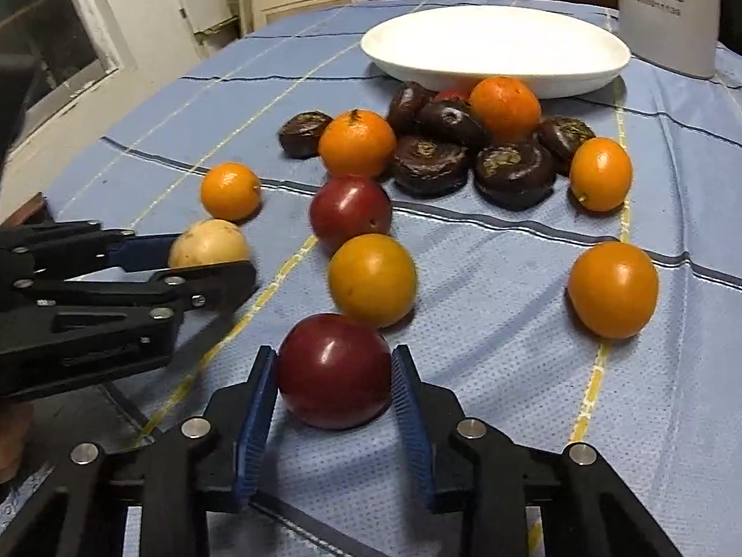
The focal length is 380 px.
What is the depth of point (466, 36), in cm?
36.2
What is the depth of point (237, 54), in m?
0.539
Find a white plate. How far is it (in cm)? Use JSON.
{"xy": [454, 46], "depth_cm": 35.1}
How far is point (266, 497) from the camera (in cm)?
11.5
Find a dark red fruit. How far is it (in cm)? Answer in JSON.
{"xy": [351, 206], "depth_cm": 16.6}
